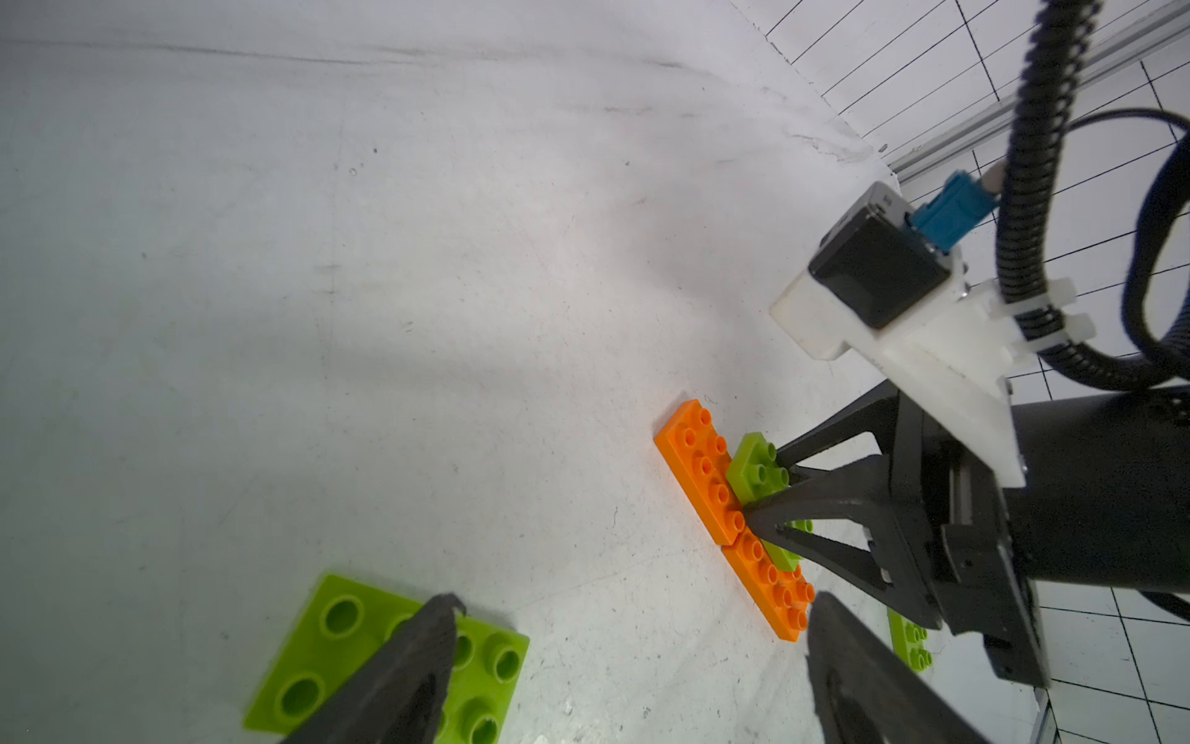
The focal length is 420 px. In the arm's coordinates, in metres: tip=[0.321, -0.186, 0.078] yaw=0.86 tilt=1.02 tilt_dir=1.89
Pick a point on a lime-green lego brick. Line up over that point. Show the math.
Lime-green lego brick: at (353, 615)
Going straight down, the gripper lands at: (492, 585)
Gap right in the picture ≈ -0.043 m
Gap up in the picture ≈ -0.004 m
Picture right, in the arm's axes = (cos(yaw), sin(yaw)) = (cos(0.86), sin(0.86)) = (0.652, 0.758)
Picture up, in the arm's axes = (-sin(yaw), cos(yaw)) = (-0.758, 0.652)
Move = gap right × picture right + gap up × picture up = -0.043 × (0.652, 0.758) + (-0.004) × (-0.758, 0.652) = (-0.025, -0.035) m
Target = tip + move = (0.321, -0.186) + (-0.025, -0.035) = (0.296, -0.221) m
Distance to move = √((-0.025)² + (-0.035)²) = 0.043 m
Lined up to begin with (within 0.02 m)? 0.043 ≥ 0.02, so no
